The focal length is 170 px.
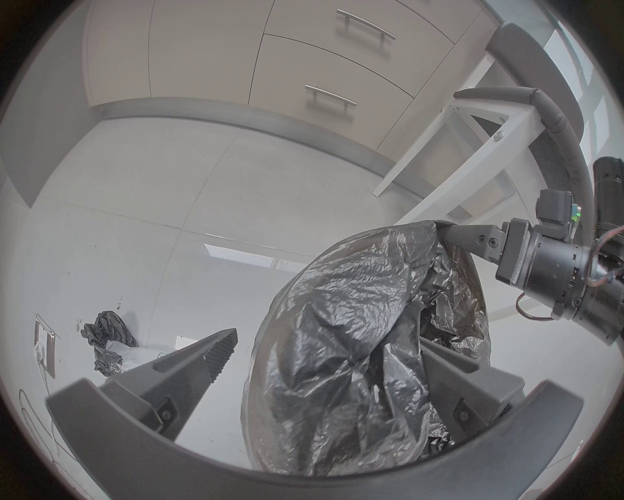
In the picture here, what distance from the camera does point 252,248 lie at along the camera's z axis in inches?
13.60

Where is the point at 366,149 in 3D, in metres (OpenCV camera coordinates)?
(0.211, -0.386, 0.571)

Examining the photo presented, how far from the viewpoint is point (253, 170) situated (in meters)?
0.441

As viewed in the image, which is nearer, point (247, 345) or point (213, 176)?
point (247, 345)

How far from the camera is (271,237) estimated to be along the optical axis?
0.372 metres

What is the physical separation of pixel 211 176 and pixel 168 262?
9.78 inches

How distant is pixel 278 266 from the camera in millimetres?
349

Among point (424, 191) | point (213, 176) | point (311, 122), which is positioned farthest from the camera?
point (424, 191)

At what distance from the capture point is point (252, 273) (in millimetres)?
323

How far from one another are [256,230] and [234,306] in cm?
17.1

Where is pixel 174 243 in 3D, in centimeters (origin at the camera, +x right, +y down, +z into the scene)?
(-28.2, -1.4, 28.6)

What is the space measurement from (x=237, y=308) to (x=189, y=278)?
0.357ft

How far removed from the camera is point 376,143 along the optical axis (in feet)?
1.643

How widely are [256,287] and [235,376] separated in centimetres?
16.9

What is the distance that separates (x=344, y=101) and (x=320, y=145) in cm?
21.9

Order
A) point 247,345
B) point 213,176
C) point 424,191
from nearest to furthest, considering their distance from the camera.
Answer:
1. point 247,345
2. point 213,176
3. point 424,191

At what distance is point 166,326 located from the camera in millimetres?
222

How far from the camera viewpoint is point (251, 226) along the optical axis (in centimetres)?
36.6

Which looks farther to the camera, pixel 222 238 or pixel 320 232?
pixel 320 232

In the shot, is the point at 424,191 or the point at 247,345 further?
the point at 424,191

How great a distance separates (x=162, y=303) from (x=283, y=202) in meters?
0.352

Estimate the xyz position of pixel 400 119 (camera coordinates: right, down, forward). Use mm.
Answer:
(283, -416, 414)

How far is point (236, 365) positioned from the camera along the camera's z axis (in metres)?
0.242
